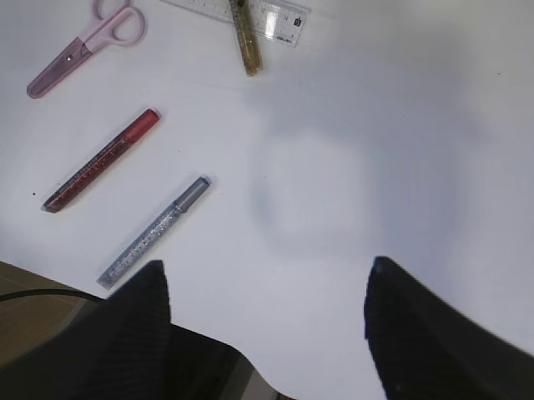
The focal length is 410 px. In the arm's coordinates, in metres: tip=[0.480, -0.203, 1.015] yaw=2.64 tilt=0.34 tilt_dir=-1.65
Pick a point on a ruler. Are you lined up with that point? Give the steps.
Ruler: at (279, 21)
Spot straight below the gripper: (299, 183)
Offset right in the picture ≈ -0.016 m
Offset up in the picture ≈ 0.131 m
Picture right, in the arm's axes = (cos(yaw), sin(yaw)) = (cos(2.64), sin(2.64)) = (-0.877, 0.481)
Picture up, in the arm's axes = (-sin(yaw), cos(yaw)) = (-0.481, -0.877)
Move = offset right × picture right + offset up × picture up = -0.016 × (-0.877, 0.481) + 0.131 × (-0.481, -0.877) = (-0.049, -0.123) m
Target = tip + move = (0.480, -0.203) + (-0.049, -0.123) = (0.431, -0.326) m
Length of the move = √((-0.049)² + (-0.123)²) = 0.132 m
Lined up (within 0.02 m)? 0.132 ≥ 0.02, so no
